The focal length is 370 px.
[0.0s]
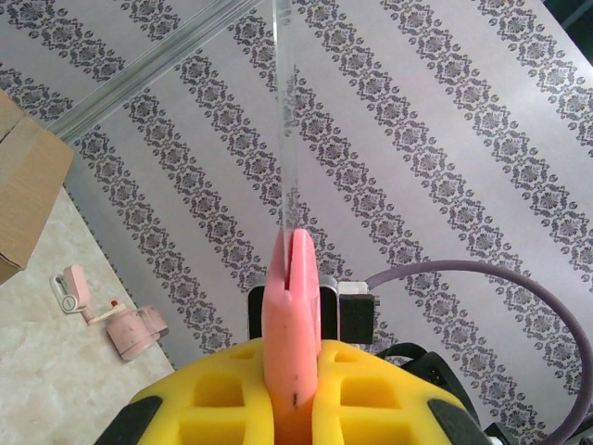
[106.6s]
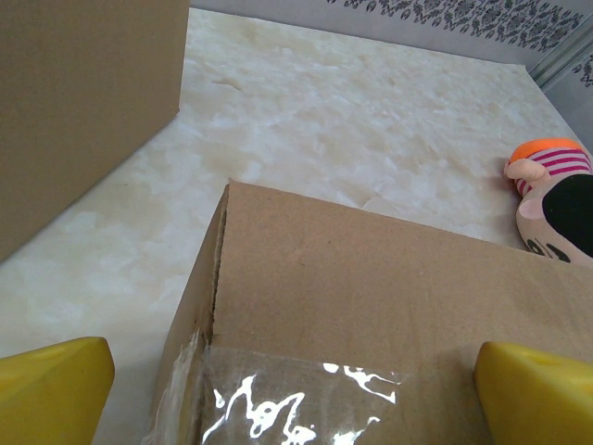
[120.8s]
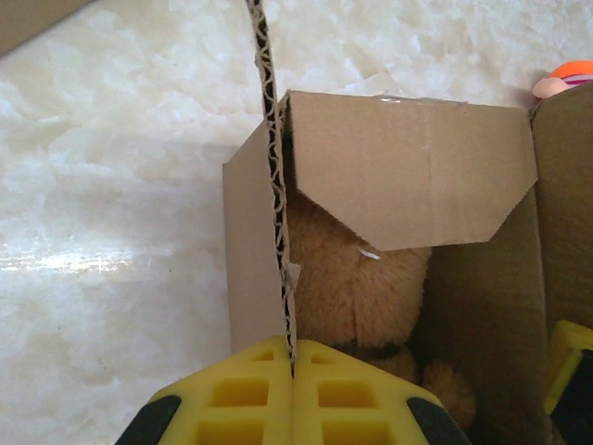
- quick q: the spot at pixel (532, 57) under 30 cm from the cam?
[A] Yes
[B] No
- B
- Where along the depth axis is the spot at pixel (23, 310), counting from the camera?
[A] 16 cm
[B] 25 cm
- B
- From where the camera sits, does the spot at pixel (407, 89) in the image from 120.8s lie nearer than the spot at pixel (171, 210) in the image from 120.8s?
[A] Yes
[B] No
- B
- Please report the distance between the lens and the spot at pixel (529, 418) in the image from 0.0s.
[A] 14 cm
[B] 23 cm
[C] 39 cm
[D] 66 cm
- D
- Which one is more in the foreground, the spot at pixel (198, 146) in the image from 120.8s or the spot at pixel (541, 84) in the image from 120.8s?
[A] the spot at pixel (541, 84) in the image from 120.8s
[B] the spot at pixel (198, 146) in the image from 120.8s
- B
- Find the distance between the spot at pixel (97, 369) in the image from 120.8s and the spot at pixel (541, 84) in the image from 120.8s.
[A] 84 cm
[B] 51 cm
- B
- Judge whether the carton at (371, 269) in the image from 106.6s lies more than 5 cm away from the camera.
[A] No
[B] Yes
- B
